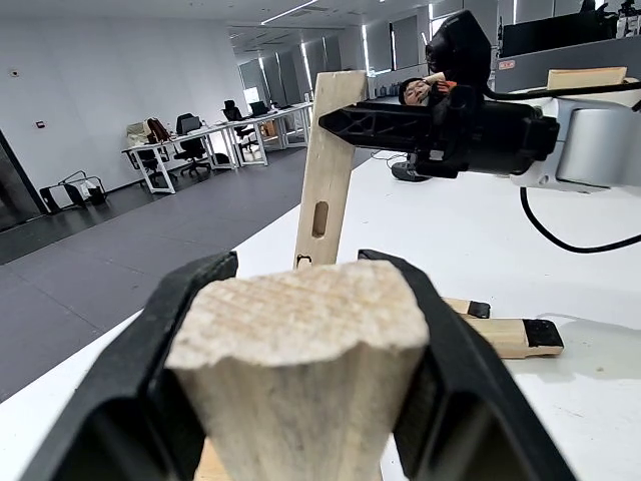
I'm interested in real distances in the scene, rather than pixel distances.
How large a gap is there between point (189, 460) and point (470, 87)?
0.784 feet

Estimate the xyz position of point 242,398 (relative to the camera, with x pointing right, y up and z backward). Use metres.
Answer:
(-0.014, -0.028, -0.058)

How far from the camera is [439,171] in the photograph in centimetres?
22.8

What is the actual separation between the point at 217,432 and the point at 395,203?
2.232ft

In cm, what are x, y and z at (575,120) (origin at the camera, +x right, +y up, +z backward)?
(17.4, 8.9, -20.5)

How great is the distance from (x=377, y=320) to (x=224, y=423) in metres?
0.038

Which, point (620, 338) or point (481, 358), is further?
point (620, 338)

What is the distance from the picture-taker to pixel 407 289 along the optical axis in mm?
66

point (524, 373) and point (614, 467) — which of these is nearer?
point (614, 467)

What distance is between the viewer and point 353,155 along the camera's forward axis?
21.2 cm

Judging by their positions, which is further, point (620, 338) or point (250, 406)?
point (620, 338)

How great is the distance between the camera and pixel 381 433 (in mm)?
68

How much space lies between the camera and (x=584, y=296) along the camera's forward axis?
33.5cm

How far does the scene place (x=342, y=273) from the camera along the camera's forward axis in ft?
0.231

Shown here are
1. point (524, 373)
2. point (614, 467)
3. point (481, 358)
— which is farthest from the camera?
point (524, 373)

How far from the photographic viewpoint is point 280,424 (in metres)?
0.061

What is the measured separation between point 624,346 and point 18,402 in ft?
2.117

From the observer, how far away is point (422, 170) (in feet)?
0.759

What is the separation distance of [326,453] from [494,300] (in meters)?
0.355

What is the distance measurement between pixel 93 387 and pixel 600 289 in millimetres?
458

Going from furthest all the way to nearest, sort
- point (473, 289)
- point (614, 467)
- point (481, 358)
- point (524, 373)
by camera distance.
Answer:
point (473, 289) → point (524, 373) → point (614, 467) → point (481, 358)

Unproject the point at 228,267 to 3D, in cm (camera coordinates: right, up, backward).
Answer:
(-2.5, -0.4, -8.6)

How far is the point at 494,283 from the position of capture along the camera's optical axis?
1.264 feet
